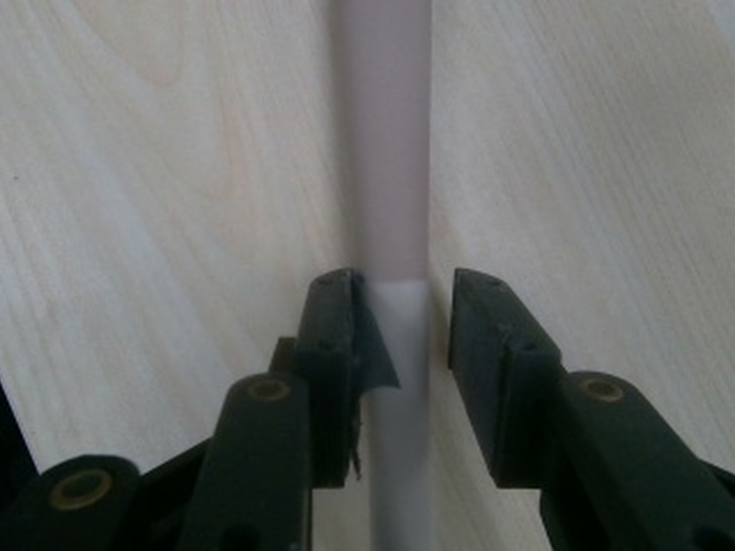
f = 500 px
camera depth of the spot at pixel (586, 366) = 0.12m
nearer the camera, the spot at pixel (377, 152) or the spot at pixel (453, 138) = the spot at pixel (377, 152)
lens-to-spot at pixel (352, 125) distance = 0.09m
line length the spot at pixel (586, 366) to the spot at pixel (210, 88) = 0.11m
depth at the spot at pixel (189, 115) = 0.12m
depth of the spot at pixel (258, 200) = 0.12m
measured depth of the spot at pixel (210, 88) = 0.12m
